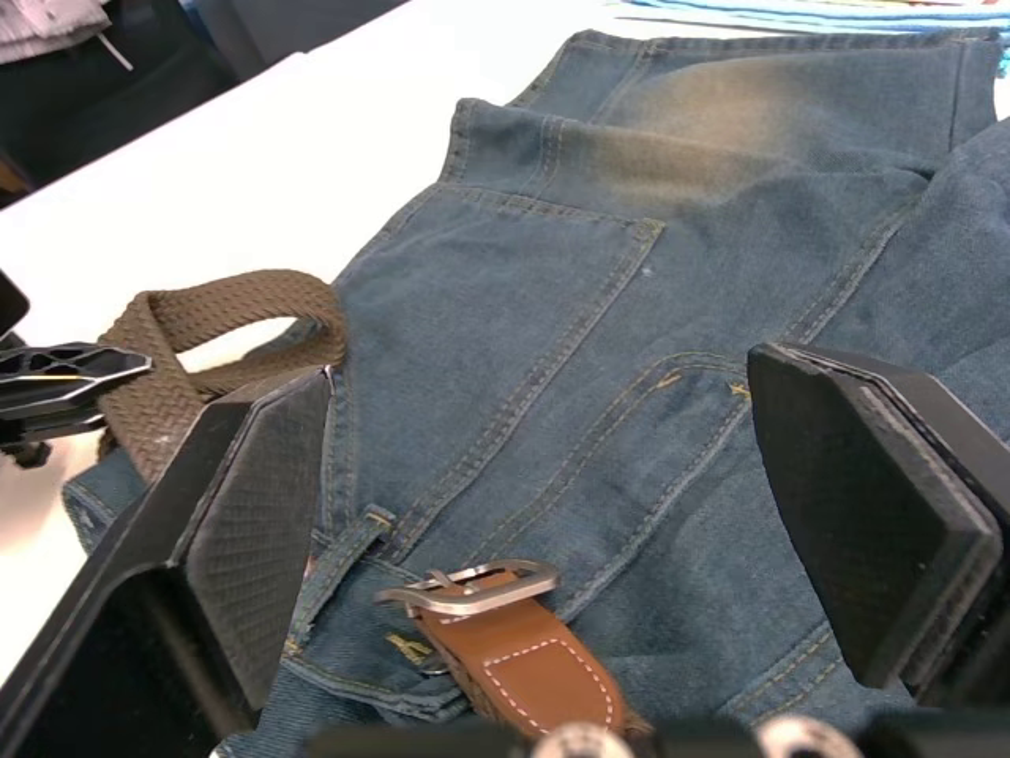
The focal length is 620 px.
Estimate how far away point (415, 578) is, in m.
0.21
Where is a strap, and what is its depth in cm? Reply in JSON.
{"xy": [152, 411], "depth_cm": 22.5}
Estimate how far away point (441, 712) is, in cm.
16.4
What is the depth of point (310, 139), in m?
0.51
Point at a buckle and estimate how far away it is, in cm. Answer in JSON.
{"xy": [538, 577], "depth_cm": 17.6}
